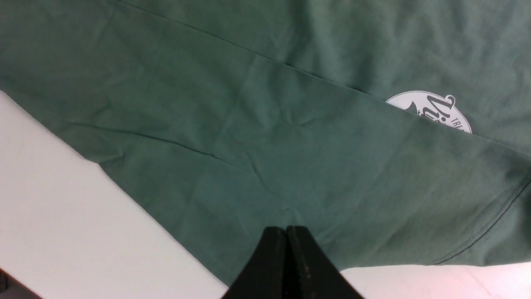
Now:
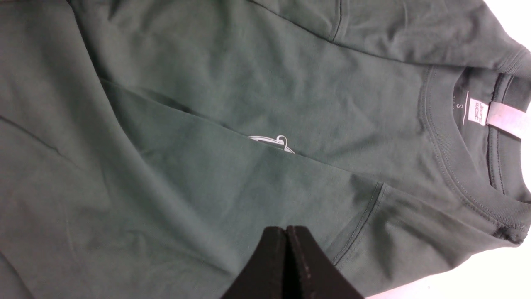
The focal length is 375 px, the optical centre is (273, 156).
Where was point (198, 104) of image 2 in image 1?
[379, 56]
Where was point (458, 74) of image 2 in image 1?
out of view
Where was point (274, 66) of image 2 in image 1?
[455, 32]
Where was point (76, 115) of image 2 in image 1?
[280, 50]
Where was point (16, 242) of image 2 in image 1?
[220, 138]
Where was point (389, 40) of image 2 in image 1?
out of view
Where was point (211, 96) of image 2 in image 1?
[392, 50]
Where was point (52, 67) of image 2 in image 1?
[268, 10]
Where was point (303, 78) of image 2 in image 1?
[482, 46]
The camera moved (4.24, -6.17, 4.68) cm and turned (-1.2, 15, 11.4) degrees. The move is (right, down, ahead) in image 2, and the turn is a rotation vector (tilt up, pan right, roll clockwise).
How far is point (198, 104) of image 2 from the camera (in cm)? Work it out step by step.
Same point in image 1: (379, 56)
Lens distortion: small
Corrected for the turn = (379, 56) rotated by (1.2, -15, -11.4) degrees = (257, 42)
Disparity in y = 42 − 104 = -62 px
Pixels from centre = 42 − 156 = -114 px
Depth = (focal length × move down − pixels from centre × move ahead) / disparity = (375 × (-6.17) − (-114) × 4.68) / (-62) = (-2313.75 − (-533.52)) / (-62) = -1780.23 / (-62) = 28.7 cm
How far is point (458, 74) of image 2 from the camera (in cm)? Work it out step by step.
Same point in image 1: out of view, so can't triangulate
Depth by eye ≈ 32.5 cm
